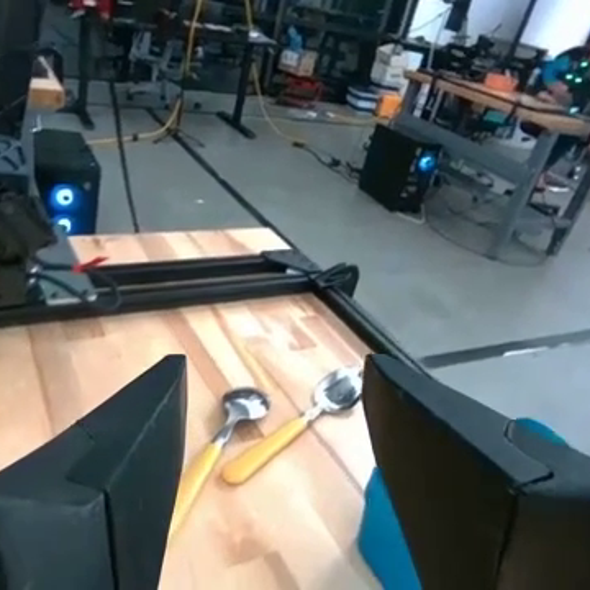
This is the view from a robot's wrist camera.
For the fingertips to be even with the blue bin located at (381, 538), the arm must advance 174 millimeters.
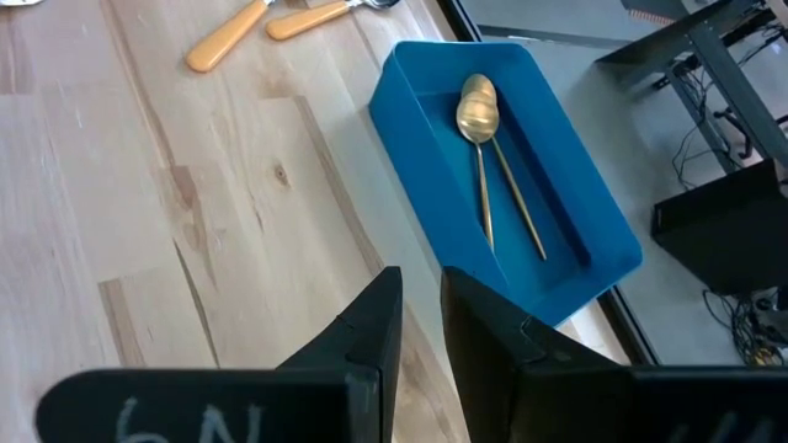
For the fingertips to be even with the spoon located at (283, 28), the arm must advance 292 millimeters.
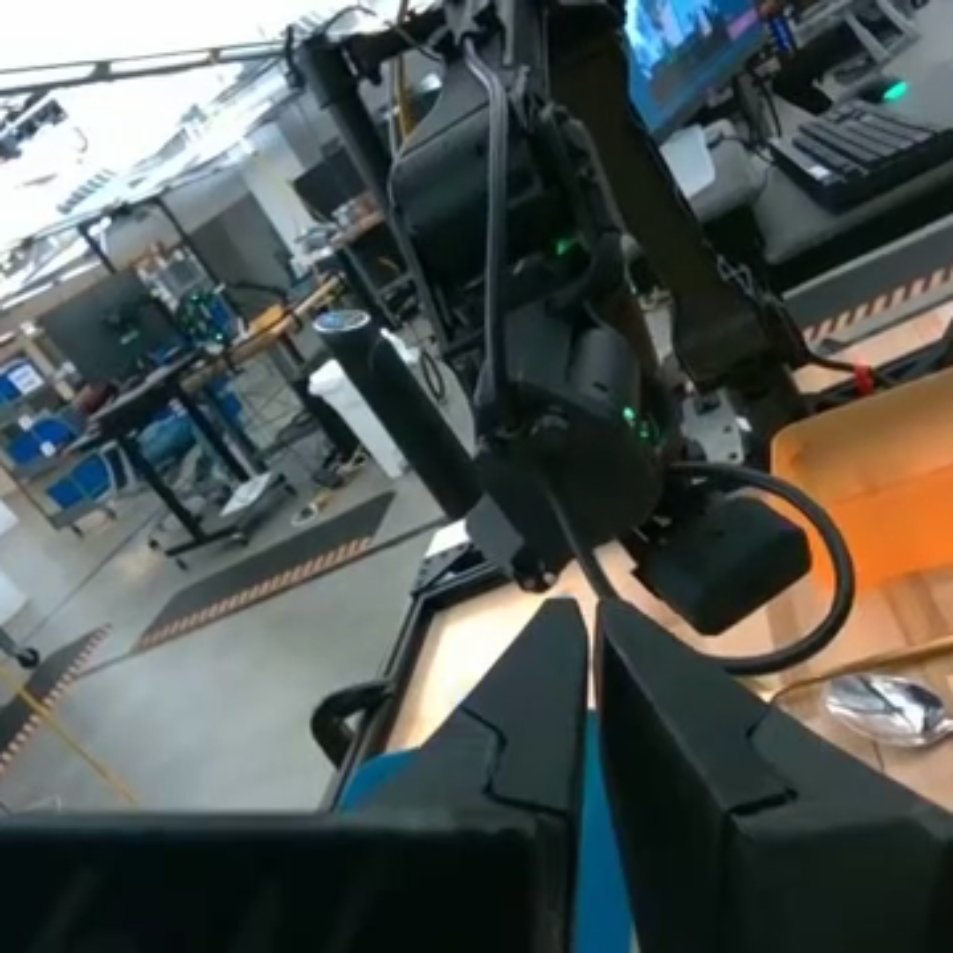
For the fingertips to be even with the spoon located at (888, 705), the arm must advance 275 millimeters.
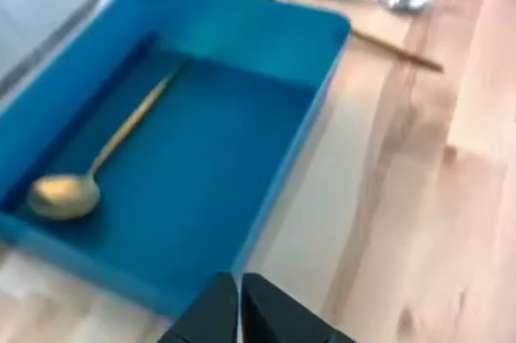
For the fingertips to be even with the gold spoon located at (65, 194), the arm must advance 198 millimeters.
